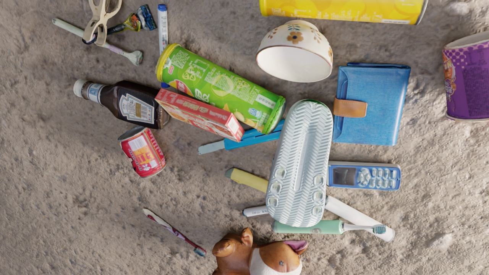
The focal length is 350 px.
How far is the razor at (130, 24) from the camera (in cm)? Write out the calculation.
Edges: (84, 43), (151, 15)
Actual span across the view ≈ 12.9 cm
Span in the image = sqrt((151 - 84)^2 + (43 - 15)^2) = 73 px
Distance from the camera = focal length * actual span / span in the image = 350 * 12.9 / 73 = 61.8 cm
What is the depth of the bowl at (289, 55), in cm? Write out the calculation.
Edges: (256, 55), (332, 55)
Actual span across the view ≈ 11.4 cm
Span in the image = 332 - 256 = 76 px
Distance from the camera = focal length * actual span / span in the image = 350 * 11.4 / 76 = 52.5 cm
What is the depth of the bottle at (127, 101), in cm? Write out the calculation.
Edges: (73, 88), (170, 116)
Actual span across the view ≈ 19.7 cm
Span in the image = sqrt((170 - 73)^2 + (116 - 88)^2) = 101 px
Distance from the camera = focal length * actual span / span in the image = 350 * 19.7 / 101 = 68.3 cm
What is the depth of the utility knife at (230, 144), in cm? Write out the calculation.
Edges: (198, 153), (281, 128)
Actual span across the view ≈ 16.3 cm
Span in the image = sqrt((281 - 198)^2 + (153 - 128)^2) = 87 px
Distance from the camera = focal length * actual span / span in the image = 350 * 16.3 / 87 = 65.6 cm
